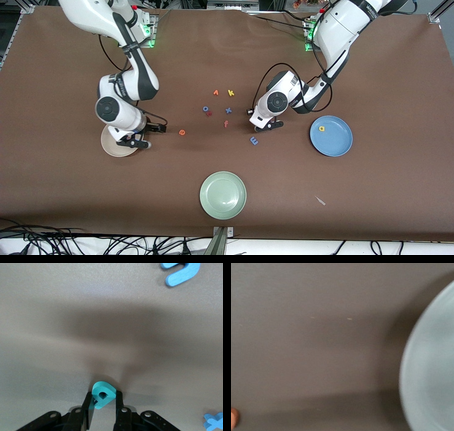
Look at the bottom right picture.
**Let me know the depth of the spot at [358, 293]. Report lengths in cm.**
21.3

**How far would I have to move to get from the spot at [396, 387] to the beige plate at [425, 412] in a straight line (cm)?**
3.5

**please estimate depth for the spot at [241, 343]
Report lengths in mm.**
219

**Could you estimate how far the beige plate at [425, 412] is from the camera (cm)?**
22.7

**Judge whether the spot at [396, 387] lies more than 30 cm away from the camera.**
no

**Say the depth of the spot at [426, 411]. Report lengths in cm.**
22.7

